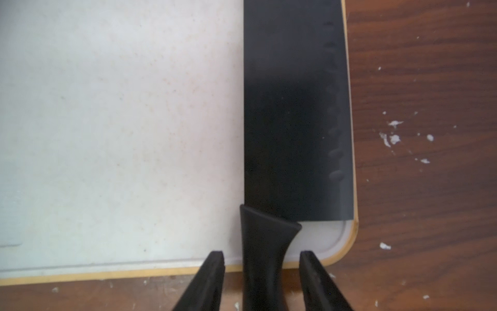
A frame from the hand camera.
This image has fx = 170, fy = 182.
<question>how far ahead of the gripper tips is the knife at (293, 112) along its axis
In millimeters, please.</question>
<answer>Roughly 46 mm</answer>
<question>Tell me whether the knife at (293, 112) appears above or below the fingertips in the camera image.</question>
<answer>Above</answer>
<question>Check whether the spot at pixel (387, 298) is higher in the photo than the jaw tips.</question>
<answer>No</answer>
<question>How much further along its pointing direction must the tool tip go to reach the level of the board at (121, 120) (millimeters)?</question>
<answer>Roughly 50 mm</answer>
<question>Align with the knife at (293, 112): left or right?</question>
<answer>Right</answer>
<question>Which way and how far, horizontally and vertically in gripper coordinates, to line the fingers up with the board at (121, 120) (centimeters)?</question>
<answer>Left: 9.0 cm / up: 5.5 cm</answer>
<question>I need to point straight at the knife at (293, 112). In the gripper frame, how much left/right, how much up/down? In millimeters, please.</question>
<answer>Right: 24 mm / up: 62 mm</answer>
